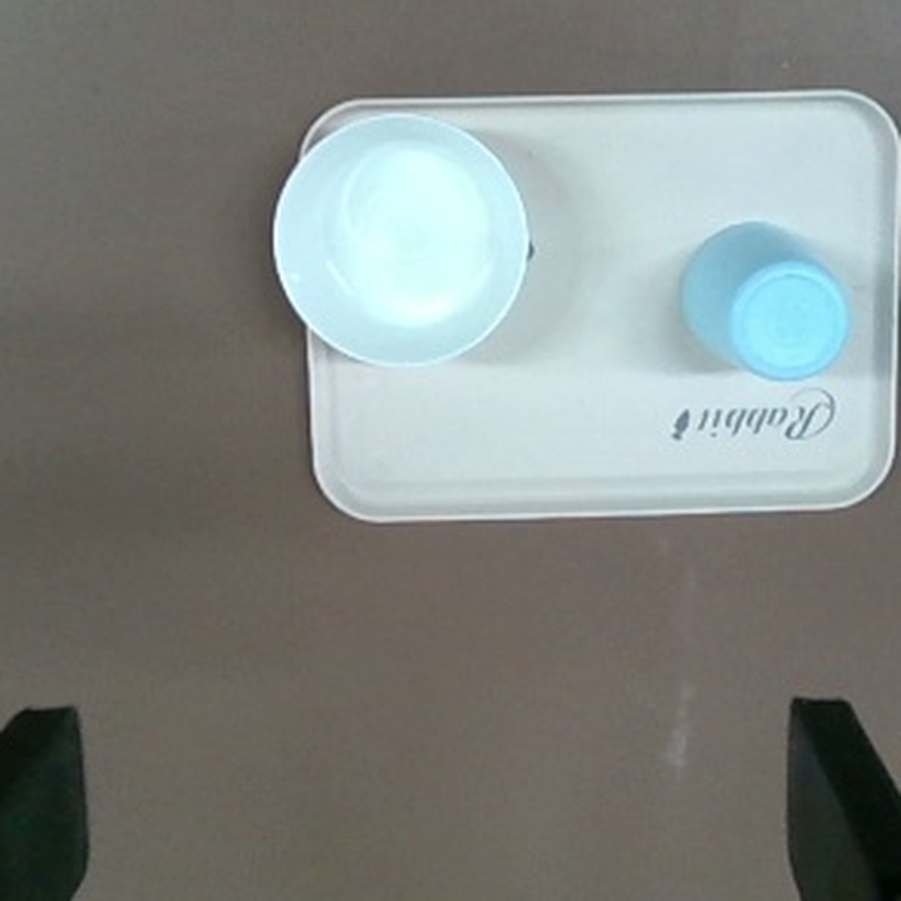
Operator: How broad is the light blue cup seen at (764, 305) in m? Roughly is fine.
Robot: 0.06
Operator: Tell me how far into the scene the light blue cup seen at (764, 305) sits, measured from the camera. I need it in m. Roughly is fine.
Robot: 0.54
